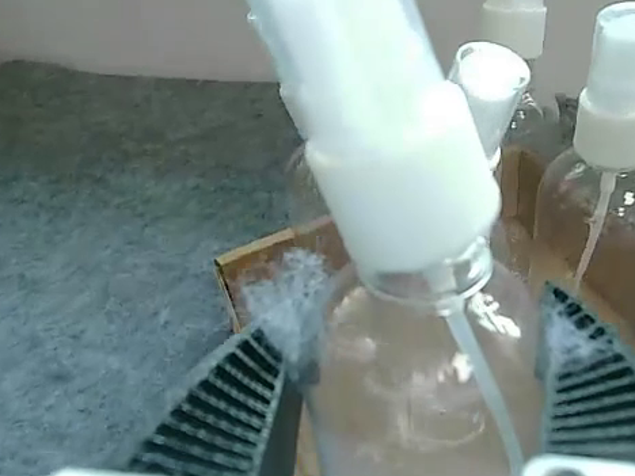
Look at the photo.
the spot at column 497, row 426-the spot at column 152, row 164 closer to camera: The spot at column 497, row 426.
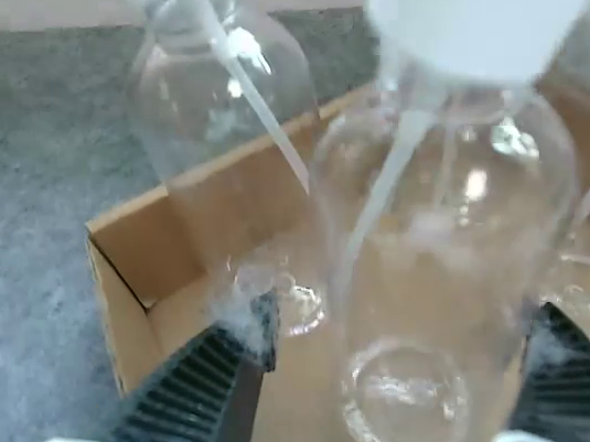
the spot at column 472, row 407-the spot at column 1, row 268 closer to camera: The spot at column 472, row 407.
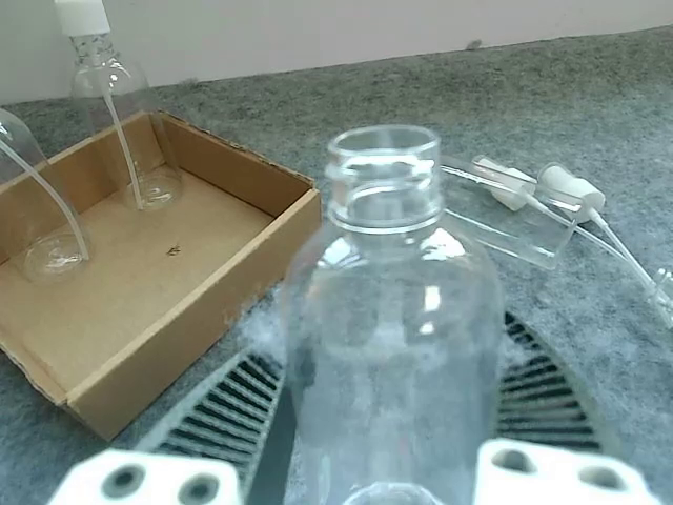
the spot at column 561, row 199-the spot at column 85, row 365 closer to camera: The spot at column 85, row 365.
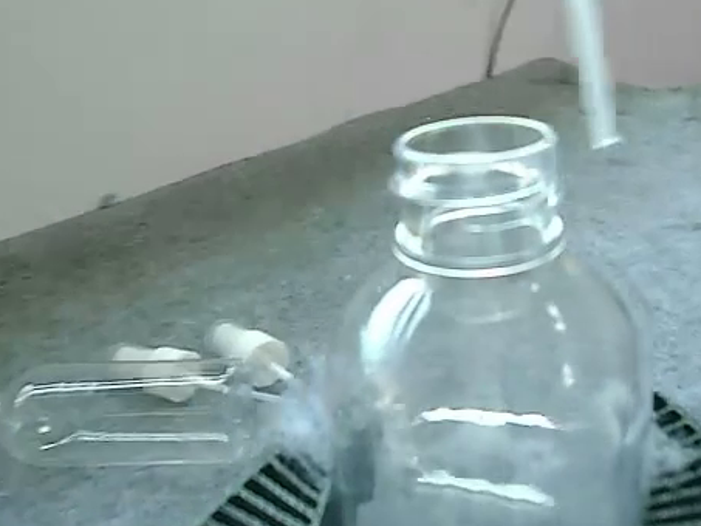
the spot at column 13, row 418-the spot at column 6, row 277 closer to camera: The spot at column 13, row 418.
